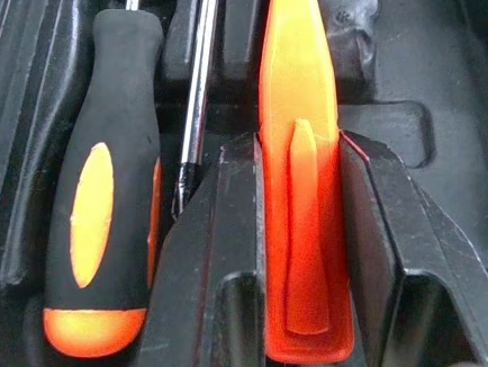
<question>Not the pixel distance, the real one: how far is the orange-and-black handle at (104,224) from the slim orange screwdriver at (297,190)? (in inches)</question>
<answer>It comes to 1.6 in.</answer>
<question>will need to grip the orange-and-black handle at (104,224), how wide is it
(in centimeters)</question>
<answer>Best guess: 2.1 cm.</answer>
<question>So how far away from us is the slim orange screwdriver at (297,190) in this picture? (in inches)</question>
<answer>3.4 in from the camera.</answer>
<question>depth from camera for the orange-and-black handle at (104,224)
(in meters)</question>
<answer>It's about 0.090 m away.</answer>
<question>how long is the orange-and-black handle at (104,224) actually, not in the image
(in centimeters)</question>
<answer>Roughly 7.7 cm at its longest.</answer>
